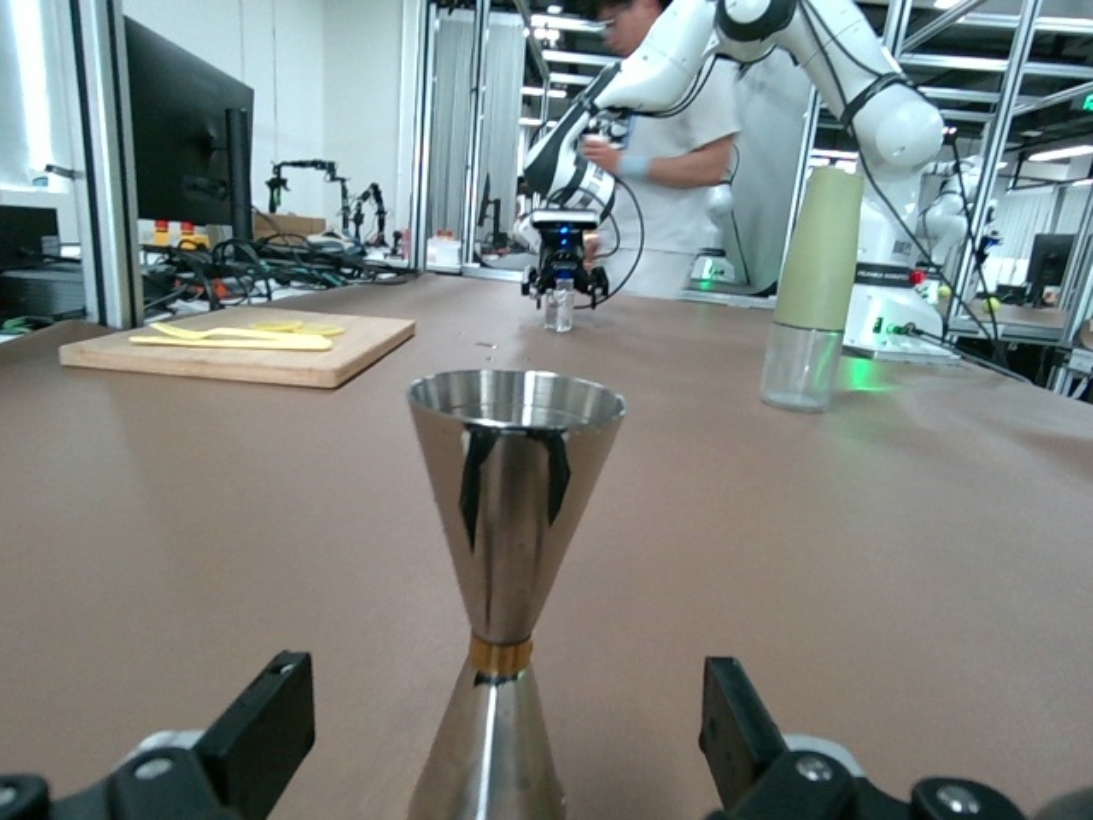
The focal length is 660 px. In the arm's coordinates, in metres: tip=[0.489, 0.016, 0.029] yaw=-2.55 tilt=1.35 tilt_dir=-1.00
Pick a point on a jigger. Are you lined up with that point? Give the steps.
Jigger: pixel (514, 439)
Spot straight below the gripper: (511, 667)
Gap right in the image ≈ -0.001 m
Gap up in the image ≈ -0.023 m (measured parallel to the ground, though from here the point appears above the landing spot)
Image right, in the arm's axes = (cos(yaw), sin(yaw)) = (cos(-2.55), sin(-2.55)) = (-0.830, -0.558)
Image up, in the arm's axes = (-sin(yaw), cos(yaw)) = (0.558, -0.830)
Move = gap right × image right + gap up × image up = -0.001 × (-0.830, -0.558) + (-0.023) × (0.558, -0.830) = (-0.012, 0.020) m
New position = tip + move = (0.489, 0.016) + (-0.012, 0.020) = (0.477, 0.036) m
Distance to move = √((-0.012)² + 0.020²) = 0.023 m
Lined up (within 0.02 m)? 0.023 ≥ 0.02, so no
